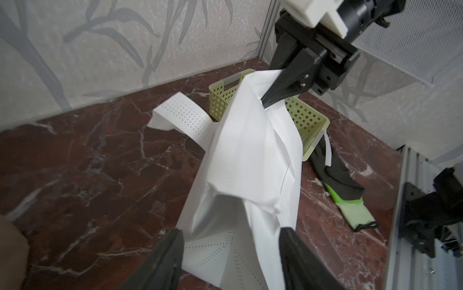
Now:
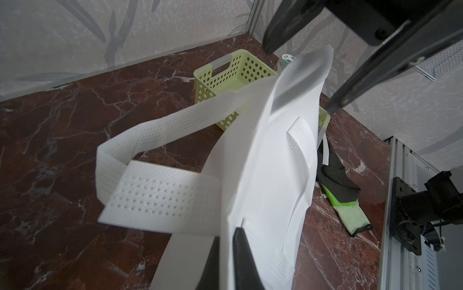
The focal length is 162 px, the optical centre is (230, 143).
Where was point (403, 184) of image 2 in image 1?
[415, 189]
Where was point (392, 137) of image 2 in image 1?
[404, 146]
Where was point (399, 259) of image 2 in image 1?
[409, 260]
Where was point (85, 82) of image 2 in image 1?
[127, 97]
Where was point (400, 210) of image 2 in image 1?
[410, 213]
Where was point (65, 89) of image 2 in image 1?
[113, 102]
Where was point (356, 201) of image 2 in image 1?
[360, 200]
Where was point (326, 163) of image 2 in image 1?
[329, 164]
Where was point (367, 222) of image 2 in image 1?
[372, 220]
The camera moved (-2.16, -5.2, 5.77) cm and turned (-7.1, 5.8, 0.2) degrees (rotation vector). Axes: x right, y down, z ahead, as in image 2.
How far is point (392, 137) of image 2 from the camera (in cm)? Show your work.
Match in image 1: (404, 146)
Lens distortion: small
Without the rotation = (404, 146) rotated by (7.1, -5.8, -0.2) degrees = (373, 126)
Disparity in x = 373 - 392 = -19 px
Pixels from centre = 373 - 230 = 143 px
Depth = (focal length * move right - pixels from centre * move ahead) / disparity = (162 * (-2.16) - 143 * 5.77) / (-19) = (-349.92 - 825.11) / (-19) = -1175.03 / (-19) = 61.8 cm
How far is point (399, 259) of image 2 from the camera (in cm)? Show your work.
Match in image 1: (409, 260)
Lens distortion: small, but non-square pixels can throw off triangulation
Estimated depth: about 35.6 cm
